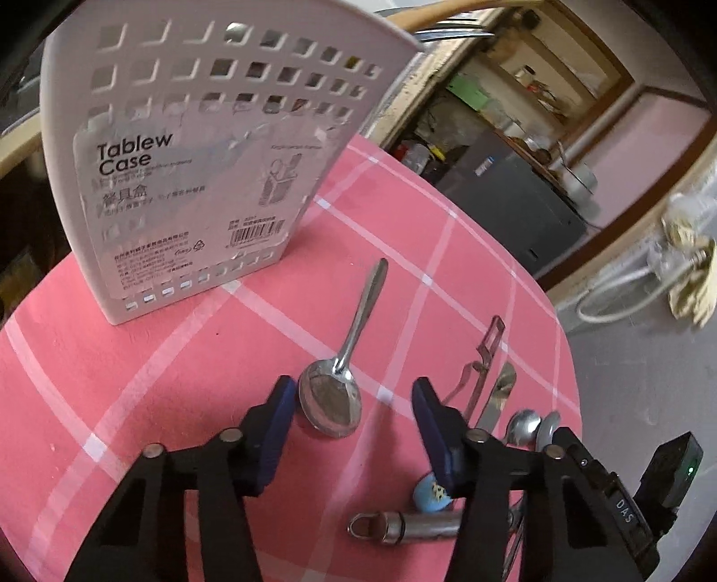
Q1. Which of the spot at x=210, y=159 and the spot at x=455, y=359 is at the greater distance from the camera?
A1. The spot at x=455, y=359.

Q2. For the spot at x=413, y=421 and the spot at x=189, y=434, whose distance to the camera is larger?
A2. The spot at x=413, y=421.

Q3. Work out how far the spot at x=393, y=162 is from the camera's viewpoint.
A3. 283 millimetres.

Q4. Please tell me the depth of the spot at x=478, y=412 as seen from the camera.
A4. 177 millimetres.

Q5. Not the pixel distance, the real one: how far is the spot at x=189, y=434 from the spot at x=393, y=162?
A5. 315 millimetres.

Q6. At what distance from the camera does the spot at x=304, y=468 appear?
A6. 107 millimetres.

